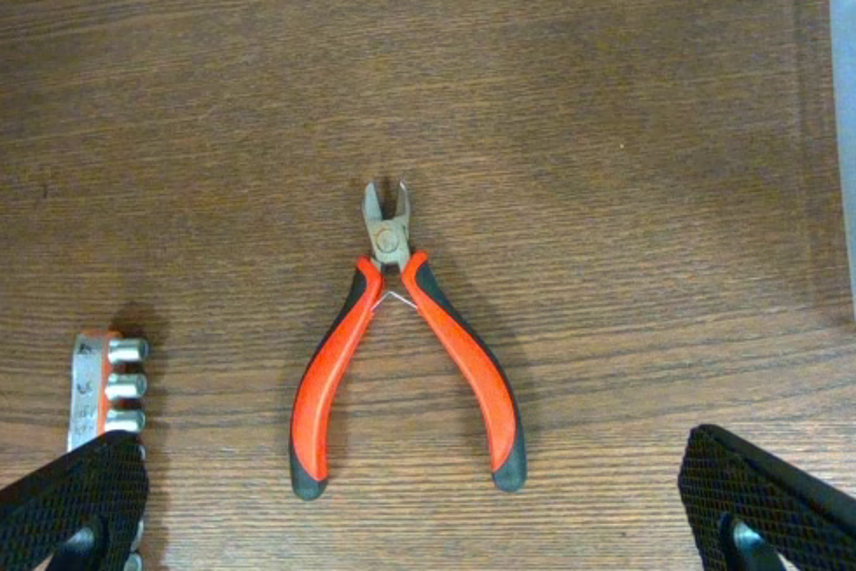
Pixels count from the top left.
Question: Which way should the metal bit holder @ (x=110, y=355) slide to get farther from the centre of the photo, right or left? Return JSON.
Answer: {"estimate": "left"}

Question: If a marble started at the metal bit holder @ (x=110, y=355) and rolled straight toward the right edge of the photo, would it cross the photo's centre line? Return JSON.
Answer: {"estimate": "yes"}

